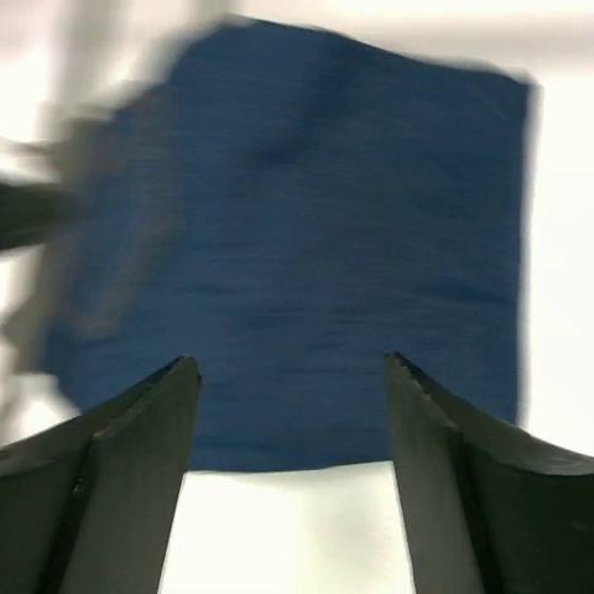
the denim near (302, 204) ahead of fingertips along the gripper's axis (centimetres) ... 17.6
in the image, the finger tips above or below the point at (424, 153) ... below
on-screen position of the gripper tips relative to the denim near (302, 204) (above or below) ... below
